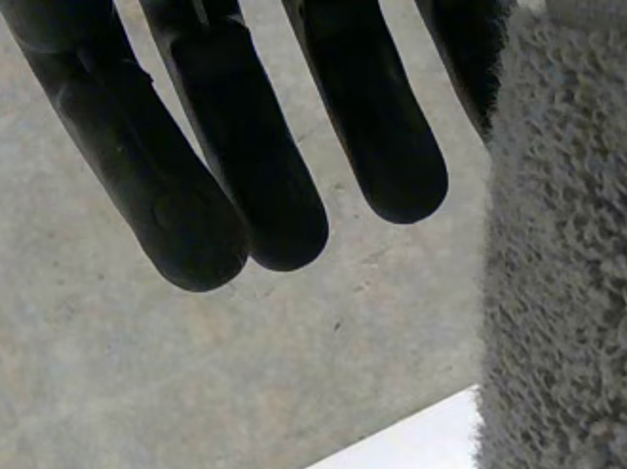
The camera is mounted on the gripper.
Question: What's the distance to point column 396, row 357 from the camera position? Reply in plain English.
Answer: Seen from the camera, point column 396, row 357 lies at a depth of 648 mm.

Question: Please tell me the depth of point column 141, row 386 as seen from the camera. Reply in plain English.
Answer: From the viewpoint of this photo, point column 141, row 386 is 627 mm away.

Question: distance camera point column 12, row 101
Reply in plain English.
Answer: Seen from the camera, point column 12, row 101 lies at a depth of 626 mm.

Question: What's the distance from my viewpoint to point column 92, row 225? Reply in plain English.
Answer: In camera coordinates, point column 92, row 225 has a depth of 628 mm.

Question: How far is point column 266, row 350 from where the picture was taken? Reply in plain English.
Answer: From the lens, point column 266, row 350 is about 637 mm away.

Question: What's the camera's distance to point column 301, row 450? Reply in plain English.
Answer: Seen from the camera, point column 301, row 450 lies at a depth of 637 mm.

